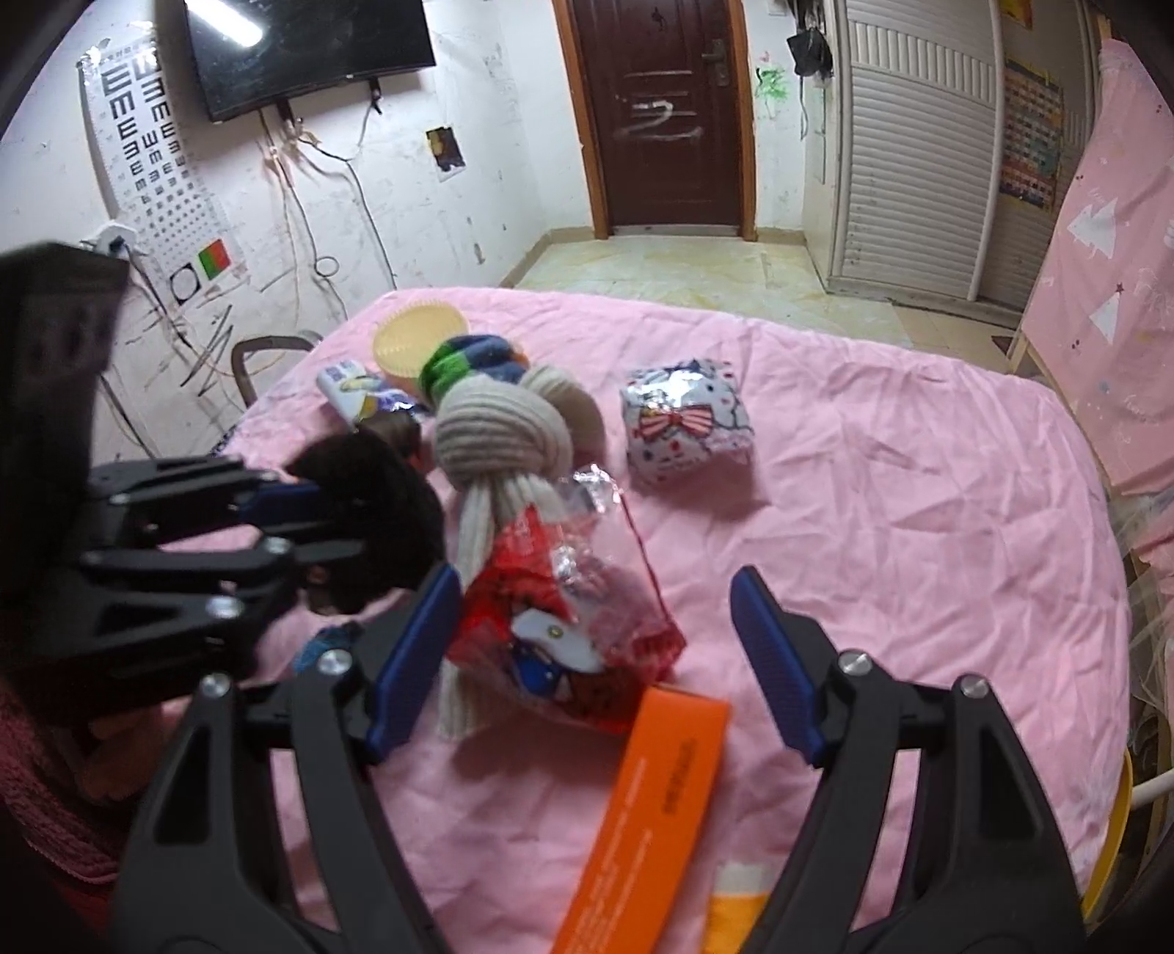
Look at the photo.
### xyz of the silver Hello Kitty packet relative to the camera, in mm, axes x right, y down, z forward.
(36, -17, 173)

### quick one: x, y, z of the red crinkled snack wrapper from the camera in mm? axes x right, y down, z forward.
(-5, 42, 111)

